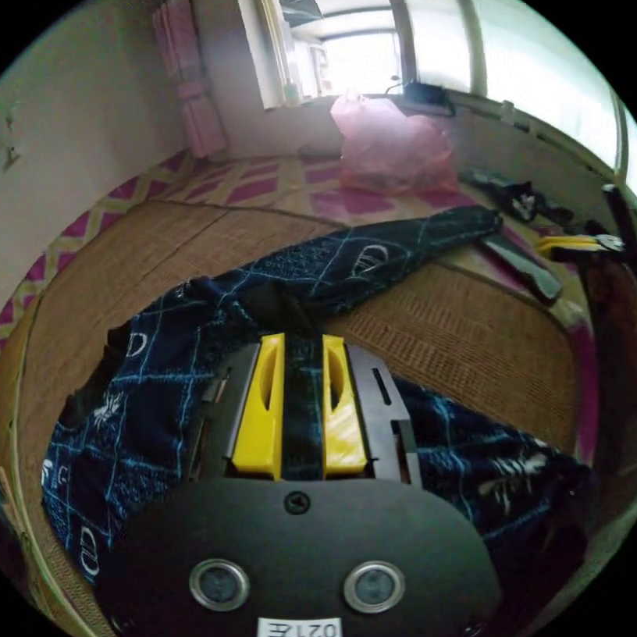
[INFO] the point at (x=320, y=211) distance to camera: 0.570 m
[INFO] depth of the point at (x=170, y=311): 0.349 m
[INFO] the point at (x=411, y=373) depth (from camera): 0.254 m
